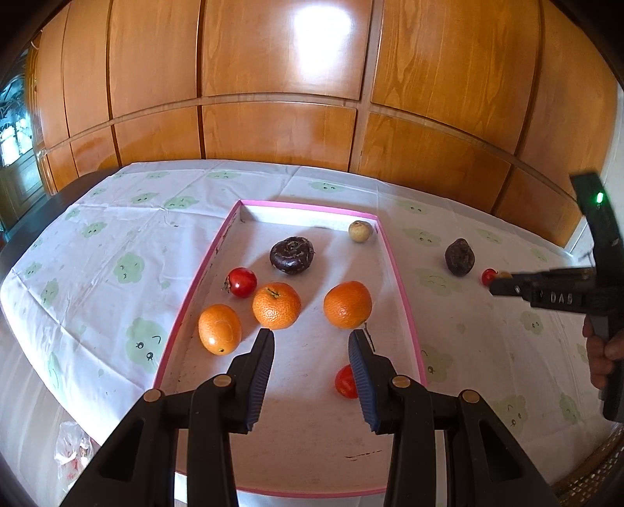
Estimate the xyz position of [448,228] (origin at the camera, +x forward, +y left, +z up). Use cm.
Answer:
(36.9, -24.5, 7.6)

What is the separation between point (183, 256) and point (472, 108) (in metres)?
0.588

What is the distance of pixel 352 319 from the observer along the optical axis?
0.186 m

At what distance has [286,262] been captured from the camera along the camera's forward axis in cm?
23.1

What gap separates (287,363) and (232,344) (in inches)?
1.81

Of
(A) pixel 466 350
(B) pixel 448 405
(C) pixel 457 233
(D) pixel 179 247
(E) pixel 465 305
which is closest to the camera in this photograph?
(B) pixel 448 405

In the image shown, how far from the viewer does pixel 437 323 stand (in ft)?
0.737

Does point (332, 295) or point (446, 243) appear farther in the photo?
point (446, 243)

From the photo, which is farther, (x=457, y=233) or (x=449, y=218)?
(x=449, y=218)

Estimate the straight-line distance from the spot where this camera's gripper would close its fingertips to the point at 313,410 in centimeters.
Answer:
6.9

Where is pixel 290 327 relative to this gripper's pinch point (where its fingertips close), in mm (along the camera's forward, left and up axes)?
(72, 17, -13)

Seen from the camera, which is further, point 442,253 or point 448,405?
point 442,253

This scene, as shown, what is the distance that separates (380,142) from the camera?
17.32 inches

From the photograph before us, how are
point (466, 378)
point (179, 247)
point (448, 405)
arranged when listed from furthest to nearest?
point (179, 247) → point (466, 378) → point (448, 405)

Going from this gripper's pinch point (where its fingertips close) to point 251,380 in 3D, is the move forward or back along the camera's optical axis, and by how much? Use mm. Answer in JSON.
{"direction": "back", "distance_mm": 53}

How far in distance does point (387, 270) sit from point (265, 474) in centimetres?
22.2

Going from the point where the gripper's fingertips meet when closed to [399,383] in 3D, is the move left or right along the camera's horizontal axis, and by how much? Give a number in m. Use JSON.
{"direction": "right", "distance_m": 0.032}

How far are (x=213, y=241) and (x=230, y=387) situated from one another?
0.186 m

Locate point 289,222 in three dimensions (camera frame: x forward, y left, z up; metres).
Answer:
(0.310, 0.027, 0.065)

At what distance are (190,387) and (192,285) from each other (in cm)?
8.4

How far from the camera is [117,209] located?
33.4 cm

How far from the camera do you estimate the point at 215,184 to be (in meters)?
0.393

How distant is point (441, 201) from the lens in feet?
1.453

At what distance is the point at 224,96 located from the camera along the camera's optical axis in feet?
1.353

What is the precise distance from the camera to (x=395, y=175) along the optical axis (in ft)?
1.582

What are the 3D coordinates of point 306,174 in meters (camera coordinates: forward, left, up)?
(0.445, 0.008, 0.190)

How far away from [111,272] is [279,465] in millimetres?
285
